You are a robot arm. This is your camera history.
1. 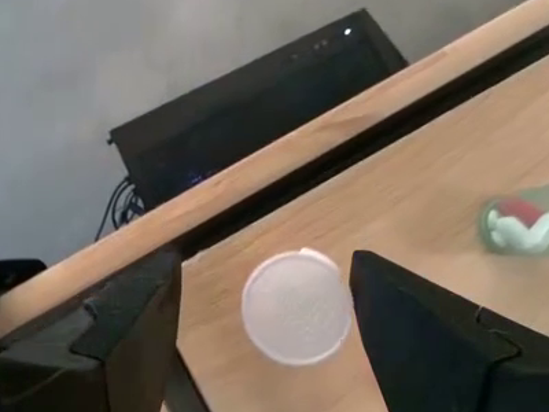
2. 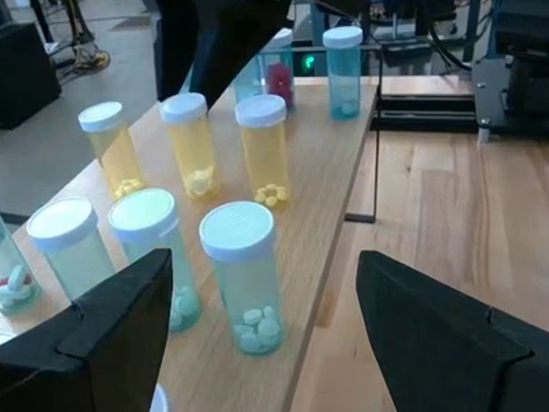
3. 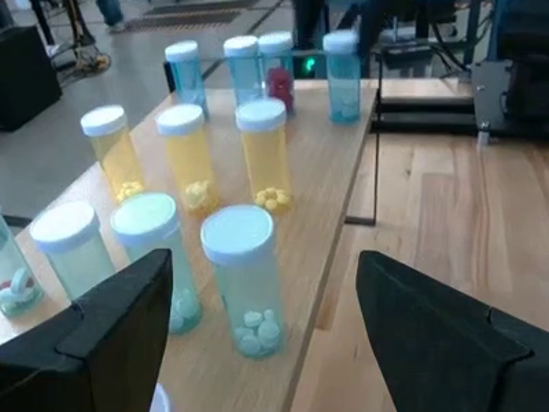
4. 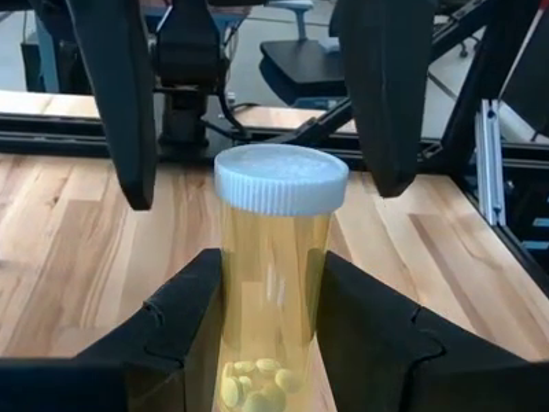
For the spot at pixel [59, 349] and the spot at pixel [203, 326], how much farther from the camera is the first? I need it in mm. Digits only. 251
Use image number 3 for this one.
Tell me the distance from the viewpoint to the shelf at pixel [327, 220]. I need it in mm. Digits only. 246
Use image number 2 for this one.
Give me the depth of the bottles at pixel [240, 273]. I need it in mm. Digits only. 154
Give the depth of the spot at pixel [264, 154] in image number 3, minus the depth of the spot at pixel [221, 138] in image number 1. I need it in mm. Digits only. -420
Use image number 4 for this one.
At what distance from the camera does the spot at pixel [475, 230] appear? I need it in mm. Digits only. 523
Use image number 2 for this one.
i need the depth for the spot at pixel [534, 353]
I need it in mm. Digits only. 64
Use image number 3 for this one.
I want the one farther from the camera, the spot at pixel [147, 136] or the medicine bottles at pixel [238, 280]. spot at pixel [147, 136]
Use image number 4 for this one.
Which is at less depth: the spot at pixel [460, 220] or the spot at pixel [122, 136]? spot at pixel [122, 136]
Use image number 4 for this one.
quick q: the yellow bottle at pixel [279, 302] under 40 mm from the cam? no
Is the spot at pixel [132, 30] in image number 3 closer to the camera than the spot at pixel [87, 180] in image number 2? no
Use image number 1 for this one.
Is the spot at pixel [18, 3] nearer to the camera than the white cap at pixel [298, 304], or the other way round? white cap at pixel [298, 304]
